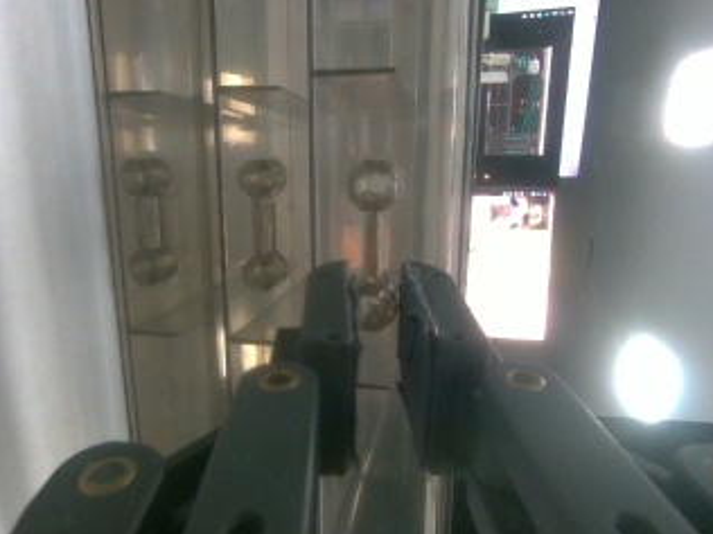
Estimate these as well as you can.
dist the spot at pixel (569, 280) to the spot at pixel (12, 429) (m)	2.96
closer to viewer the spot at pixel (454, 59) vs the spot at pixel (709, 59)	spot at pixel (454, 59)
camera range to the spot at pixel (637, 402) (m)	2.68
distance from camera to the spot at pixel (556, 32) (m)	1.47
distance between the spot at pixel (662, 345) and the spot at pixel (556, 32) (m)	1.78
the spot at pixel (12, 429) depth value (m)	0.12
measured depth of the spot at pixel (662, 345) (m)	2.52
